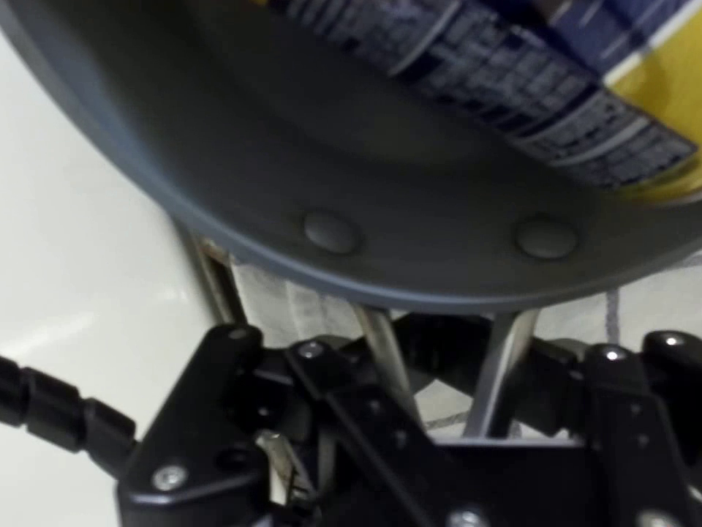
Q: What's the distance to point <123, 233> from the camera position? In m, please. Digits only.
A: 0.19
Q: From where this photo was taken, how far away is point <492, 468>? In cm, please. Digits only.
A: 9
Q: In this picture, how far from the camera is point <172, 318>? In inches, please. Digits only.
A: 8
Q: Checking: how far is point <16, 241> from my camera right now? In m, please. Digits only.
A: 0.18
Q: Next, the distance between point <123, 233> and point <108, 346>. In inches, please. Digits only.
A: 2
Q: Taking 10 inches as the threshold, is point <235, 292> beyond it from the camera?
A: No
